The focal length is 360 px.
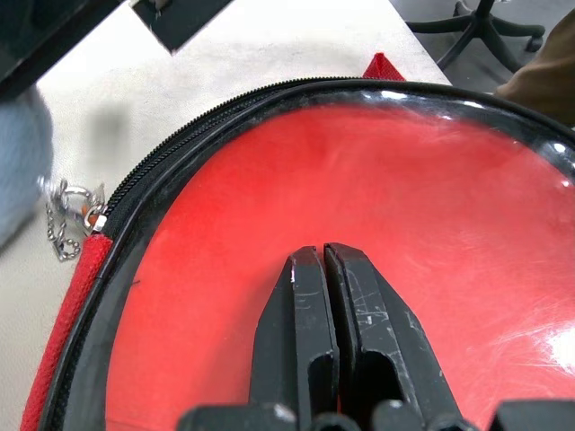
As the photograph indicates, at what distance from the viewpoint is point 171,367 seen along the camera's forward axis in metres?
0.085

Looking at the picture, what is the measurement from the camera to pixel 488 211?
0.119 m

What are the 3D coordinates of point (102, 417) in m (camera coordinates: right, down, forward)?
(-0.040, 0.044, 0.076)

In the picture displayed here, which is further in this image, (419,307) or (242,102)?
(242,102)

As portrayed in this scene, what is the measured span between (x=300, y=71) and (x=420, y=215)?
0.096m

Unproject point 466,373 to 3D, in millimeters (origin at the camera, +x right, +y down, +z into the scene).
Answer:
(48, 42, 93)

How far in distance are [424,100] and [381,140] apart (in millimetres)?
31

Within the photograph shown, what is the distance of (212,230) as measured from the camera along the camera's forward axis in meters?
0.105

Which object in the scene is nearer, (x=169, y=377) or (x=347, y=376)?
(x=347, y=376)

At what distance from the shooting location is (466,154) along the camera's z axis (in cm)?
13.0

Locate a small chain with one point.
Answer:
(51, 224)

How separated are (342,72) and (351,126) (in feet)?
0.176

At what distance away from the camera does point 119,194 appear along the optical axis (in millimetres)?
103

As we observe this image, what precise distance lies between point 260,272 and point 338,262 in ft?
0.079

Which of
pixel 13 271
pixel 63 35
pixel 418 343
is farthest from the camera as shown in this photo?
pixel 13 271

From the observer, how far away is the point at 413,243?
111mm

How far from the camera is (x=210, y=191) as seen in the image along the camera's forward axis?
11.1 cm

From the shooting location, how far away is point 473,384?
0.300 ft
